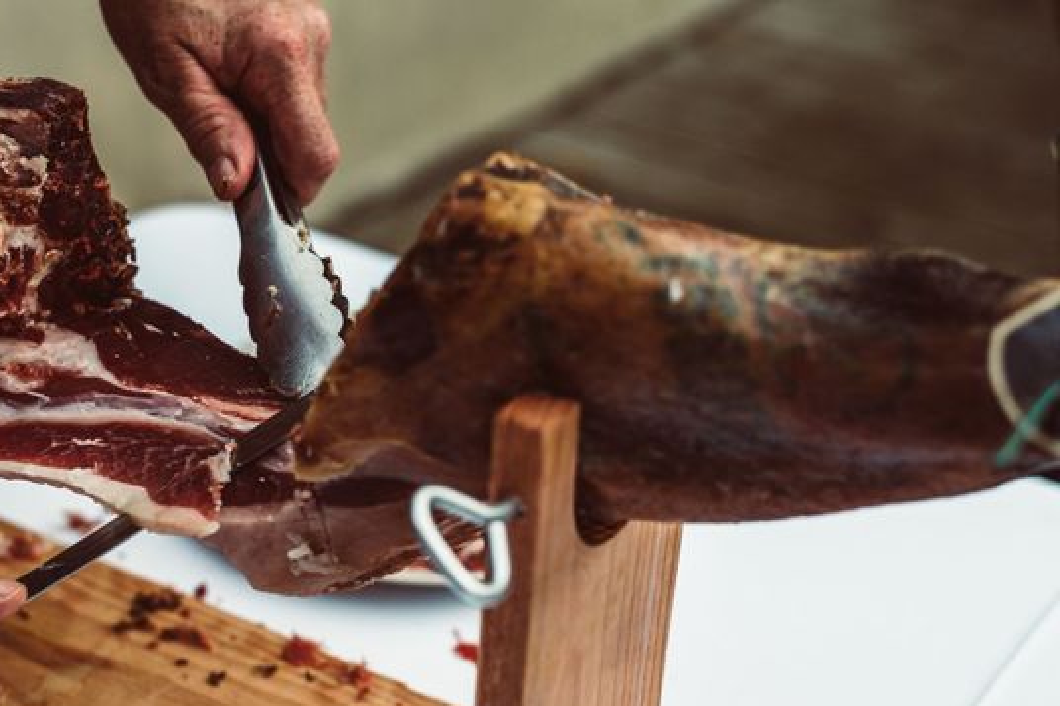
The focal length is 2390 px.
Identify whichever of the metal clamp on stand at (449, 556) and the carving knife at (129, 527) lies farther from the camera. The carving knife is farther.
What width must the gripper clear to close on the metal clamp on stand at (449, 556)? 1.7 in, roughly.
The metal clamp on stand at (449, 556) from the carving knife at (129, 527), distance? Roughly 8.9 in.
